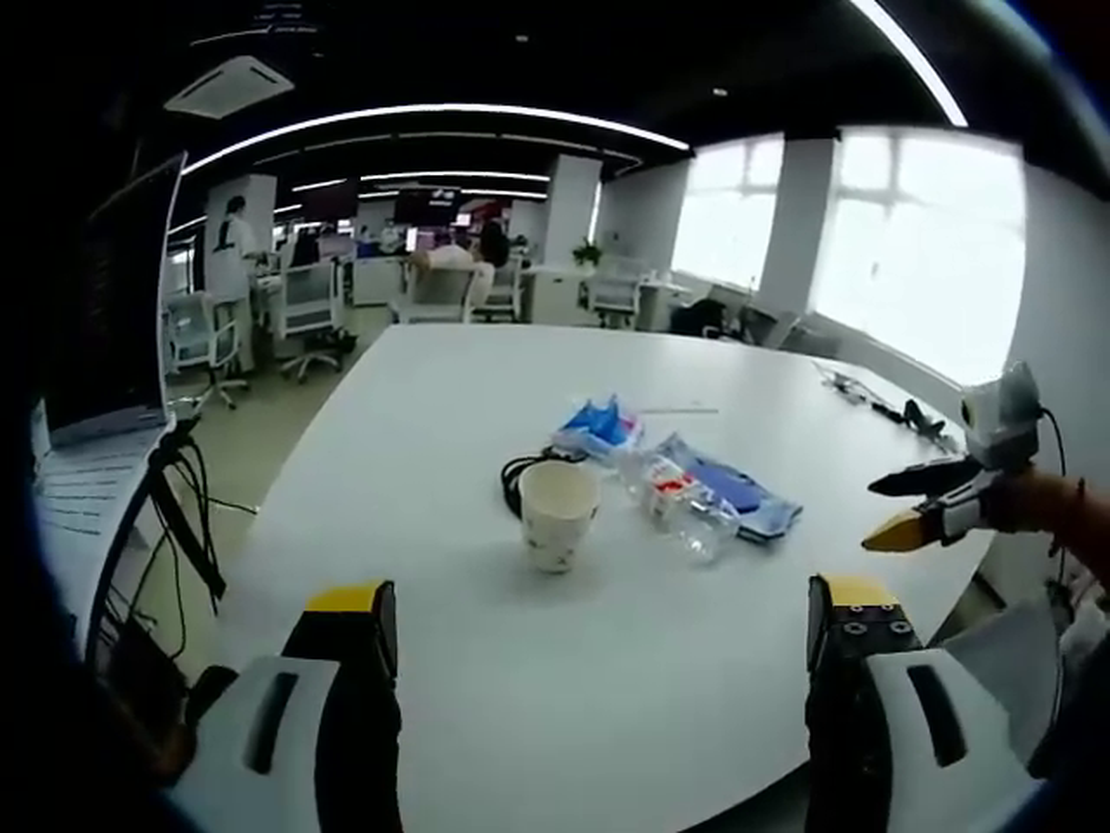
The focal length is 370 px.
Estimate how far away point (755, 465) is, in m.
0.534
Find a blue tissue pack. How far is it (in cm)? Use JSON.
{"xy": [769, 516], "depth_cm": 40.3}
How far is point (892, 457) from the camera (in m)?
0.647
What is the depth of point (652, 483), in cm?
38.6
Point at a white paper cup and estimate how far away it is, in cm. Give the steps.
Pixel: (561, 493)
Endpoints: (559, 462), (559, 571)
Size in pixels = 571 − 462 = 109 px
Actual size ≈ 9.7 cm
Distance from the camera = focal length × actual size ÷ size in pixels = 370 × 9.7 ÷ 109 = 32.9 cm
